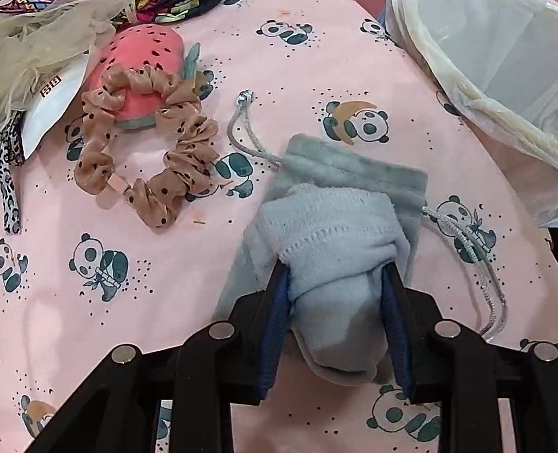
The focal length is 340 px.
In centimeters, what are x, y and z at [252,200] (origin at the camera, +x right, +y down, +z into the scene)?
(-1.2, -1.2, 15.5)

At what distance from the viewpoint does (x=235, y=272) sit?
14.3cm

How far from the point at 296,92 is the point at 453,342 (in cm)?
15.2

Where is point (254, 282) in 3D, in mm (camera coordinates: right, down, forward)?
(-11, 24, 141)

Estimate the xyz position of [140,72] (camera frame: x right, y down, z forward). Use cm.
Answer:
(-6.9, -7.0, 14.0)

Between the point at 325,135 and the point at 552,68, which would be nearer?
the point at 325,135

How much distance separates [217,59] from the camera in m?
0.19

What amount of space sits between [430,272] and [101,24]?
21.5 cm

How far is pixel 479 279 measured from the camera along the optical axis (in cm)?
13.5

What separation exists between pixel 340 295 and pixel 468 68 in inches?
14.72

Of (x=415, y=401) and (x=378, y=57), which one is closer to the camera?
(x=415, y=401)

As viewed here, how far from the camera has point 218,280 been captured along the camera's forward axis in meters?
0.14

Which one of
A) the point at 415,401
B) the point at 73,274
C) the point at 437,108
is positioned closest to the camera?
the point at 415,401

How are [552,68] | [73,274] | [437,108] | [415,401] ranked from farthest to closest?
1. [552,68]
2. [437,108]
3. [73,274]
4. [415,401]

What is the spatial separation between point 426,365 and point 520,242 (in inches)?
4.56

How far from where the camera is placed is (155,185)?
145 mm

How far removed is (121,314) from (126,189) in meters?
0.06

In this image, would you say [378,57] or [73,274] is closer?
[73,274]

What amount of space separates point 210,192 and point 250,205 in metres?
0.02

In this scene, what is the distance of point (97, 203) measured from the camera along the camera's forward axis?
0.16 metres

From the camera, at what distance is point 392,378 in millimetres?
123

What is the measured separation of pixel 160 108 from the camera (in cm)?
14.8

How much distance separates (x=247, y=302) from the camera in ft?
0.32
